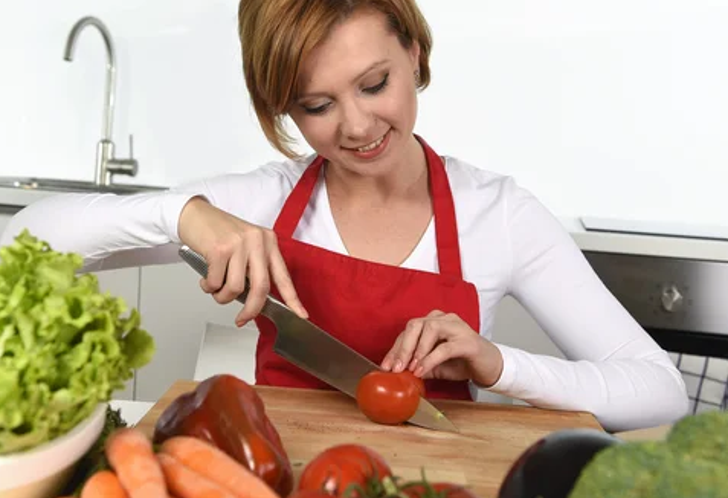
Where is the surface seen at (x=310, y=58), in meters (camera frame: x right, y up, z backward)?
(-0.08, 0.28, -1.33)

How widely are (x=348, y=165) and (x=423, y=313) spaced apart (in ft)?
0.86

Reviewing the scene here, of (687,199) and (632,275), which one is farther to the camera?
(687,199)

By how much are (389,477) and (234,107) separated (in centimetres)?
218

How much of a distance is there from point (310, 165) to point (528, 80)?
124 centimetres

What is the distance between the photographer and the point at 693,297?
214 cm

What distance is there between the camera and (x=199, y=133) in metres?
2.78

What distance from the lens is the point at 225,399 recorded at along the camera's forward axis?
0.85 metres

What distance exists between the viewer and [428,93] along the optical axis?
2.69m

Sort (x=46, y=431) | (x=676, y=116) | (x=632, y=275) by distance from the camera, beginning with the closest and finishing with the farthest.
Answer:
(x=46, y=431) < (x=632, y=275) < (x=676, y=116)

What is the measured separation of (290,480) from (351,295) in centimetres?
58

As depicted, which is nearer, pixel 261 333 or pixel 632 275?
pixel 261 333

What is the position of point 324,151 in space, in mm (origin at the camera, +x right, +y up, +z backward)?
(-63, 155, -1430)

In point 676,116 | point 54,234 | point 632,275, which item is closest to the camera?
point 54,234

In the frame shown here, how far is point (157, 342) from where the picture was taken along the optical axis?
226 cm

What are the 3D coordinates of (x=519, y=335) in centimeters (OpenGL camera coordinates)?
(38, -21, -219)

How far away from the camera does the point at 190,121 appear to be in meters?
2.78

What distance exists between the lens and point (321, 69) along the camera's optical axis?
1.32m

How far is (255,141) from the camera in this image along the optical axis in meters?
2.77

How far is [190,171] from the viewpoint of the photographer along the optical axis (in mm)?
2793

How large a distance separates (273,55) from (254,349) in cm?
63

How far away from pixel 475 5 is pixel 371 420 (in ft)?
6.04

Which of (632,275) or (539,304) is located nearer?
(539,304)
